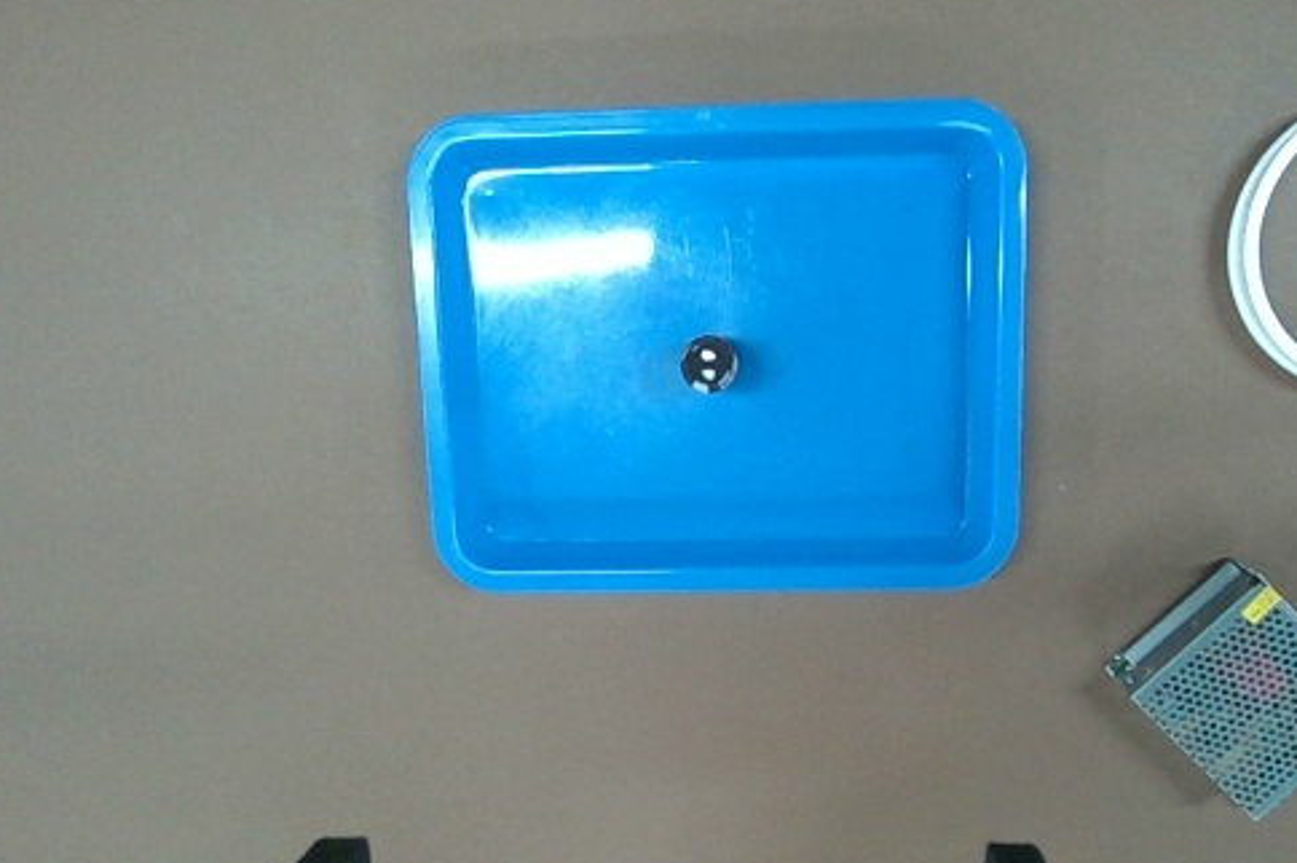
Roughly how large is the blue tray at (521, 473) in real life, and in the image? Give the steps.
Physical span ~ 33.3 cm
Edge pixels: (419, 356), (1025, 342)
Apparent span = sqrt((1025 - 419)**2 + (356 - 342)**2) = 606 px
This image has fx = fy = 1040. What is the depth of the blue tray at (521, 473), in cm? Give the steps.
Distance from the camera = focal length * physical span / apparent span = 1040 * 33.3 / 606 = 57.1 cm
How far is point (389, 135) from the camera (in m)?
0.58
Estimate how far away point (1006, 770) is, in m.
0.64
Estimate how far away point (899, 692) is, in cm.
62.9
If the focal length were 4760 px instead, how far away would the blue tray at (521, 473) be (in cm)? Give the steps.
Distance from the camera = focal length * physical span / apparent span = 4760 * 33.3 / 606 = 261.6 cm
